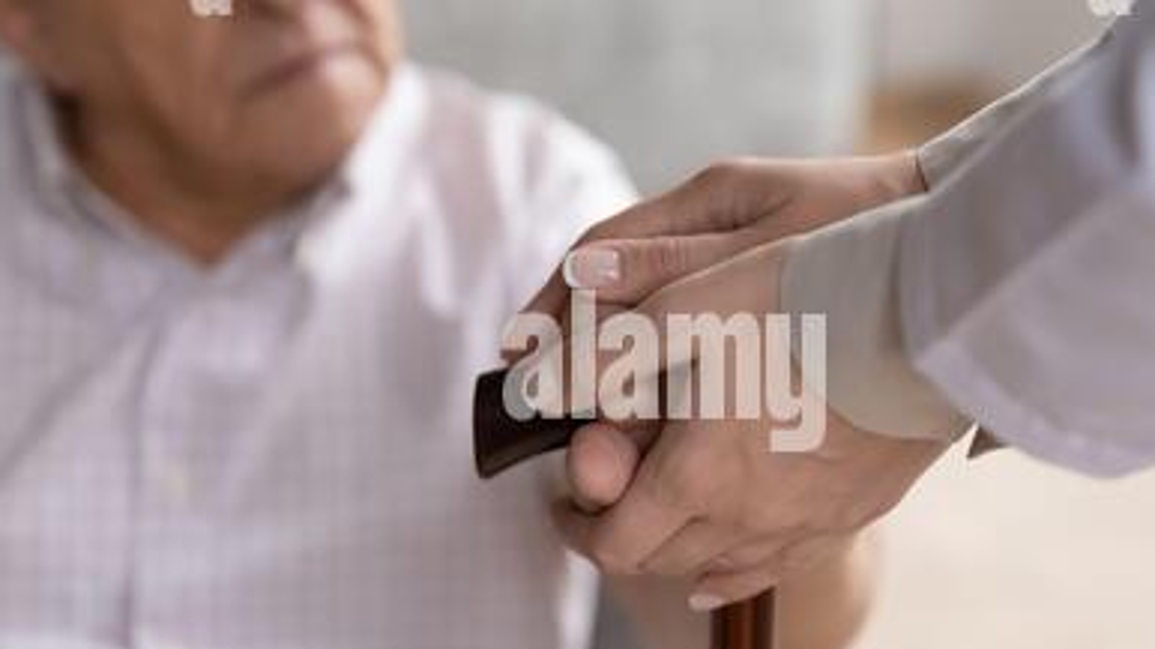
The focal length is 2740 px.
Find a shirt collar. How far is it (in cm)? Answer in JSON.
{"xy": [297, 219], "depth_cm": 132.7}
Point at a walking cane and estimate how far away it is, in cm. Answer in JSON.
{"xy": [728, 623], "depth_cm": 106.8}
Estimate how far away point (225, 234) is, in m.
1.343
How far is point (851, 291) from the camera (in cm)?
90.0
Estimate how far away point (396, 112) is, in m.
1.362
